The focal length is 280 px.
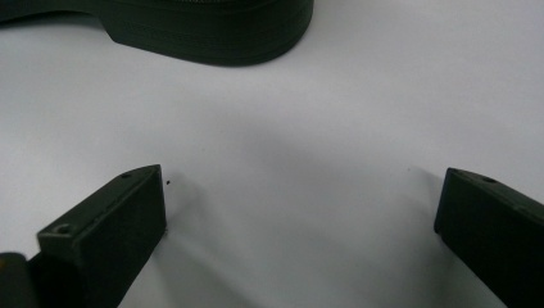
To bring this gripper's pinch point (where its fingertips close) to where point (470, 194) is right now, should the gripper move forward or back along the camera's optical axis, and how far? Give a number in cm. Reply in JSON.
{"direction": "back", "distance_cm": 3.6}

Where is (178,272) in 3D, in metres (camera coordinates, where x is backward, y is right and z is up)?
(-0.087, -0.029, -0.037)

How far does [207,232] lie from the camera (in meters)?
0.111

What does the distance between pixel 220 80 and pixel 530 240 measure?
5.14 inches

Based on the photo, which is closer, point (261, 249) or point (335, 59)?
point (261, 249)

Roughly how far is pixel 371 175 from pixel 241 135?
6.0 centimetres

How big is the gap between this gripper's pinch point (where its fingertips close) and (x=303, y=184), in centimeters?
1.1

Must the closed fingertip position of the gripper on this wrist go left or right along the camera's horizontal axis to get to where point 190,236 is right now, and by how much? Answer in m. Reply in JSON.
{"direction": "left", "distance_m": 0.037}

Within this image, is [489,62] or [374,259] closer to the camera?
[374,259]

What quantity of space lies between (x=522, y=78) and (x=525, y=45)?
25 millimetres

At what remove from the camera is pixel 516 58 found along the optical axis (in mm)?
147

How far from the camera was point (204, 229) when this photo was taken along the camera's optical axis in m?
0.112

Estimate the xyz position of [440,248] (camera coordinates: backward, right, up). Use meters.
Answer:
(-0.089, 0.055, -0.031)

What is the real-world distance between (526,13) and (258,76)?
0.161 meters

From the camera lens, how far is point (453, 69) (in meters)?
0.145

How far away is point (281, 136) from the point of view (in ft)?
0.424

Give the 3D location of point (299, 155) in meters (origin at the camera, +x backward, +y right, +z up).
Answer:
(-0.125, 0.013, -0.001)

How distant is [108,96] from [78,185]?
0.160 ft

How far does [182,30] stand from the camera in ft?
0.433

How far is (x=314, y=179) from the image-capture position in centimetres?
12.0

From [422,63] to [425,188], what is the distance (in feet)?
0.231

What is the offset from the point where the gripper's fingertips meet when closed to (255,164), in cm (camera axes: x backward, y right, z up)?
(-1.1, -1.6, 0.2)

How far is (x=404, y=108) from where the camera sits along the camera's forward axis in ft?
0.442

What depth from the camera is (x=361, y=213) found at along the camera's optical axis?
0.114 meters
